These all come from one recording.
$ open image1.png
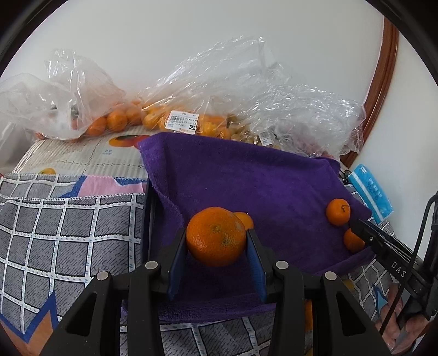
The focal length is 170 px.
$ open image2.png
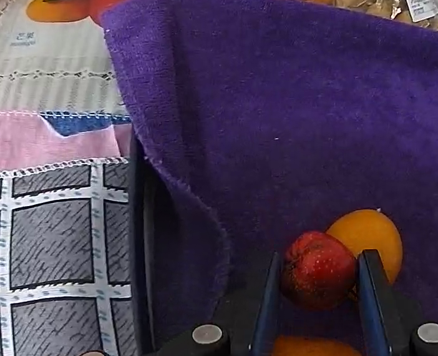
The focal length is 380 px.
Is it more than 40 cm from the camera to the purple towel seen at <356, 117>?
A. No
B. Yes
A
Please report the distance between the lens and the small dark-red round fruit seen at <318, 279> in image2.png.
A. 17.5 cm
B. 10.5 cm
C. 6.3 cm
B
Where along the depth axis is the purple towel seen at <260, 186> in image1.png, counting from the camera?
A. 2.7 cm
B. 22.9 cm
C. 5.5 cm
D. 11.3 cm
B
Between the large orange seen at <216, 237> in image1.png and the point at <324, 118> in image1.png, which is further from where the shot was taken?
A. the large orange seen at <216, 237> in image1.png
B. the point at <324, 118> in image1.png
B
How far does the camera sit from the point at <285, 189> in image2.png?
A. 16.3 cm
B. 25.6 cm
A
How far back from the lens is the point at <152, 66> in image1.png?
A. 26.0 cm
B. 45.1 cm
A
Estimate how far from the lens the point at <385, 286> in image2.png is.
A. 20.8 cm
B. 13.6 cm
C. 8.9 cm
C
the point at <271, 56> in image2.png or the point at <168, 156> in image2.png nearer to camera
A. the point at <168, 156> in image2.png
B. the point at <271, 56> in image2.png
A
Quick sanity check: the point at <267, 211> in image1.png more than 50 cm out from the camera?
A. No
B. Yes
A
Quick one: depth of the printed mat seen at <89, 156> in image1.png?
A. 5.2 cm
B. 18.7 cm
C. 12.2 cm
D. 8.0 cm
B
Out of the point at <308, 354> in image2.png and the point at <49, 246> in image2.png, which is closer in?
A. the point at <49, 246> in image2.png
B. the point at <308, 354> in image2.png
B
